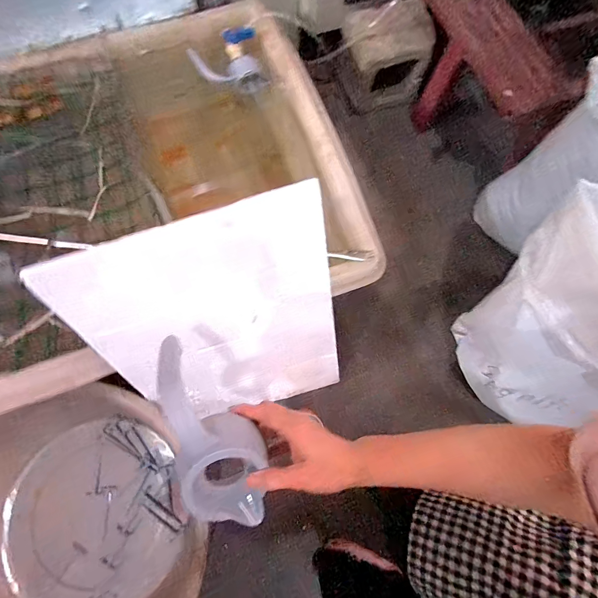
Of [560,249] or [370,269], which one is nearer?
[560,249]

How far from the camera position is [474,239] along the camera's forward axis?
91.9 centimetres

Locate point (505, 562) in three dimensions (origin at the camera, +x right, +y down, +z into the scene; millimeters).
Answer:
(212, 271, 350)

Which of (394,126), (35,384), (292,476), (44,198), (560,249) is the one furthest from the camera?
(394,126)

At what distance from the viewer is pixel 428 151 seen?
3.332ft

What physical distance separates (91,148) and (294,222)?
0.599 meters

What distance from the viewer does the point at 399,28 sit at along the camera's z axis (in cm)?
92.1

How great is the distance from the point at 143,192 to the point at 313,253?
1.743ft

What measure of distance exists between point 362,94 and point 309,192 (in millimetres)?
742

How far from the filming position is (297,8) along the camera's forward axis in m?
0.944

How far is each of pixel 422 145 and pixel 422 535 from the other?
0.992m

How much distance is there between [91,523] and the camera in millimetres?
777

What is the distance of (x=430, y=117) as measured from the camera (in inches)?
38.01

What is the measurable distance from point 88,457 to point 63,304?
1.686 feet

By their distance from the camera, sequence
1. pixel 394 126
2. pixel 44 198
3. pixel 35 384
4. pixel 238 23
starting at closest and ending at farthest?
1. pixel 35 384
2. pixel 44 198
3. pixel 238 23
4. pixel 394 126

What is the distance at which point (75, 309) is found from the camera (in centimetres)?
49.1

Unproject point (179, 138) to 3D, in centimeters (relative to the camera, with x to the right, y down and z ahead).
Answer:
(-31.3, -42.1, 89.1)

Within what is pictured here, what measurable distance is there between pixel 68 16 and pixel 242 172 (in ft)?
1.700

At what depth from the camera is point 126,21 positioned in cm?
83.7

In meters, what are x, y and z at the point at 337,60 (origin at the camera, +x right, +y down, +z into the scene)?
(0.116, -0.707, 1.011)

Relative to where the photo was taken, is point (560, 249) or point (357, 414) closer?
point (560, 249)

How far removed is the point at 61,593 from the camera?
0.726m

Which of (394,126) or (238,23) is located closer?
(238,23)
